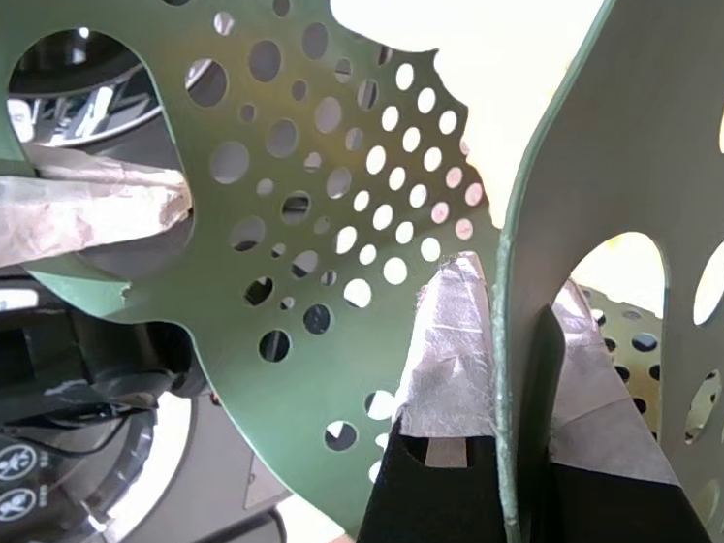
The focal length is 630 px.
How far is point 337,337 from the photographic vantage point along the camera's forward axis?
29.0 cm

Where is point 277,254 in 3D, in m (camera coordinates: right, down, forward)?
(-0.035, -0.007, 0.272)

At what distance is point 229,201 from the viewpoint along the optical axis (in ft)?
0.839

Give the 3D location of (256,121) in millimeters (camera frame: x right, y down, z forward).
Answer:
(-40, -58, 253)

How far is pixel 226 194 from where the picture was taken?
0.255 meters

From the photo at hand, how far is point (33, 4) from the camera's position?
0.660 feet

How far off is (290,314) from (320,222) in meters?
0.042

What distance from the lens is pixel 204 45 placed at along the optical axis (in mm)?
231

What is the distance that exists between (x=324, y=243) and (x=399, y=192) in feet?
0.155

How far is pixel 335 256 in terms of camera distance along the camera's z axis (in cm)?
28.7

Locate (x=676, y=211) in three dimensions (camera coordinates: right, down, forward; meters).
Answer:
(0.063, -0.012, 0.120)

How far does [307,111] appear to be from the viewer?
264 mm

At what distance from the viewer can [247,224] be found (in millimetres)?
262

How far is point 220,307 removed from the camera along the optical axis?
0.862 ft
